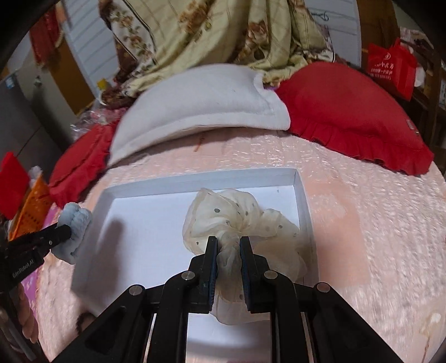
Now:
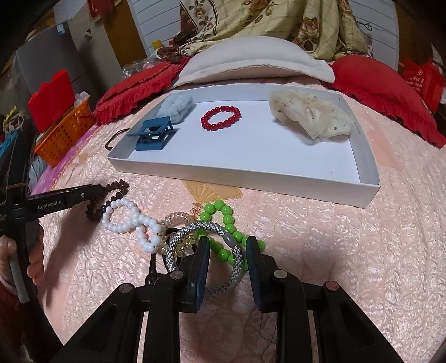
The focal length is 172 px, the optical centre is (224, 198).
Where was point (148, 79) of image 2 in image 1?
[83, 161]
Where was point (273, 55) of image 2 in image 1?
[205, 108]
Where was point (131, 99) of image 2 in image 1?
[73, 189]
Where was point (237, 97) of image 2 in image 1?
[168, 191]
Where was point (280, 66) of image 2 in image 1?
[216, 122]
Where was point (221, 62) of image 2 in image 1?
[148, 128]
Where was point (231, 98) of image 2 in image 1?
[162, 192]
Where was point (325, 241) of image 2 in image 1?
out of view
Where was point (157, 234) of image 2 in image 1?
out of view
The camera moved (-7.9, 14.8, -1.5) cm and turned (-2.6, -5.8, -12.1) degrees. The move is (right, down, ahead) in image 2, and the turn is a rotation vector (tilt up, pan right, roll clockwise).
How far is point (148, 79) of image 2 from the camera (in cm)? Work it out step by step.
Match in image 1: (83, 161)
Lens distortion: too large to triangulate
Estimated depth ≈ 35.2 cm
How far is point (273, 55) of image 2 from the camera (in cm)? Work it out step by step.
Match in image 1: (205, 108)
Lens distortion: too large to triangulate
Estimated depth ≈ 27.1 cm
